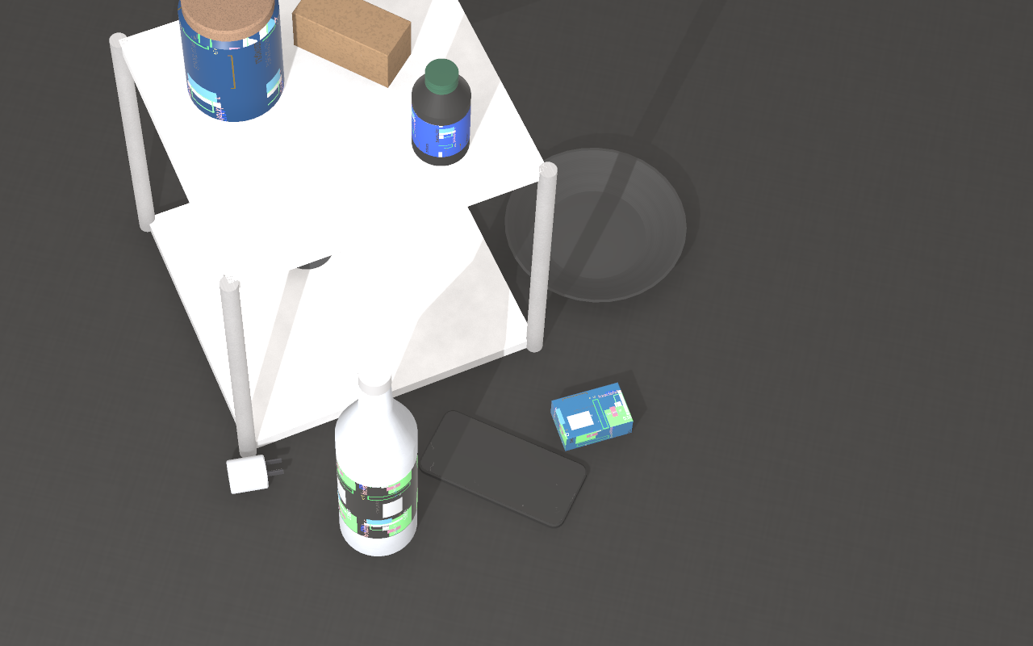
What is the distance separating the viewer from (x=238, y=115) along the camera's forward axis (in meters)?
2.464

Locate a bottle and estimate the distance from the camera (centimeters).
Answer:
[377,466], 246.0 centimeters

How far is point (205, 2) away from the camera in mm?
2374

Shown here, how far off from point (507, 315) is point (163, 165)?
0.405 m

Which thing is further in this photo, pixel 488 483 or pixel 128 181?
pixel 128 181

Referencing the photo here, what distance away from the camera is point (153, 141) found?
2.854m

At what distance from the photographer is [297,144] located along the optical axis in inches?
97.21

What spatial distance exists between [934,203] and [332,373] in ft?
2.176

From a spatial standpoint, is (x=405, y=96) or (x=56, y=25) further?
(x=56, y=25)

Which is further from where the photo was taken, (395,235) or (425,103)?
(395,235)

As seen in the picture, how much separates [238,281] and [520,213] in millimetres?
484

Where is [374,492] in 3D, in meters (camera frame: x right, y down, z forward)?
(-0.132, 0.156, 2.502)

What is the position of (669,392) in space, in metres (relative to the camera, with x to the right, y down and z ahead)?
(0.154, 0.069, 2.724)

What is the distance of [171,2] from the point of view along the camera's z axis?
2.945 metres

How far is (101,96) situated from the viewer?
288.0 cm

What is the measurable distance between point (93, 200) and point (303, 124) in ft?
1.372

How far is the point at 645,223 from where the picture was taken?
2.818 metres

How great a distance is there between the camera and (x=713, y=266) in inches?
110.24
